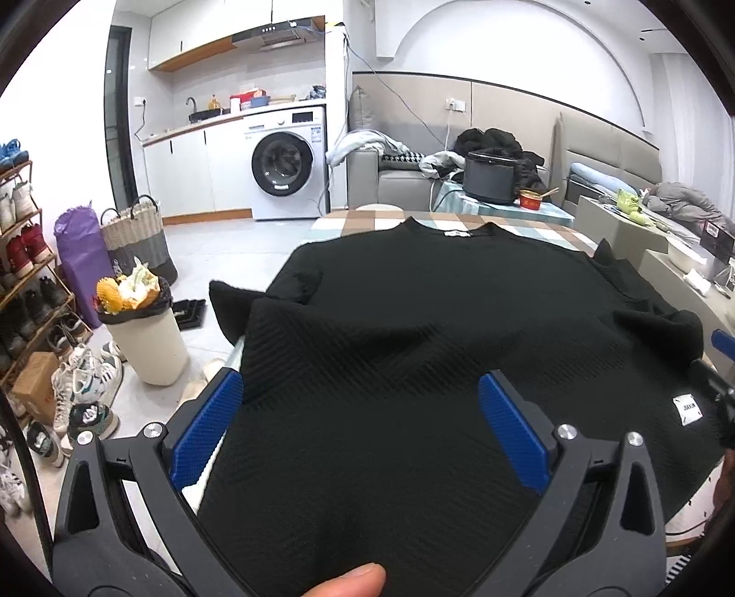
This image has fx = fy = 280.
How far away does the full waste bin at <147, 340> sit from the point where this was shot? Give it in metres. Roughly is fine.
~0.7 metres
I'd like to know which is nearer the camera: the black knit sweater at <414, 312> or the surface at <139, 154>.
The black knit sweater at <414, 312>
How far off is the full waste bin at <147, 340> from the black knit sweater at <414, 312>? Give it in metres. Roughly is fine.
~0.9 metres
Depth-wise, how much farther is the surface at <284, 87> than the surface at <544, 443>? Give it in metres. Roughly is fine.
~2.0 metres
